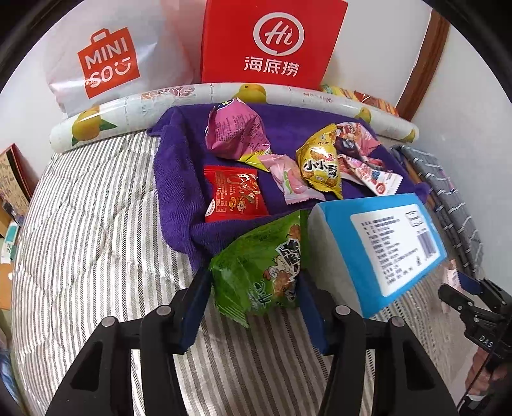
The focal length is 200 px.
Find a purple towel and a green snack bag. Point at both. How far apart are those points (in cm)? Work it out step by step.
Purple towel: at (184, 189), depth ≈ 14.8 cm
Green snack bag: at (255, 272), depth ≈ 10.8 cm
Gap across the image ≈ 7.7 cm
Depth gap = 14.8 − 10.8 = 4.0 cm
Straight-line distance = √(gap across the image² + depth gap²) = √(7.7² + 4.0²) = 8.7 cm
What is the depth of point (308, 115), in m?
0.29
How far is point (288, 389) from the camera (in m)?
0.11
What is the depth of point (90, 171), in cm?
18.8
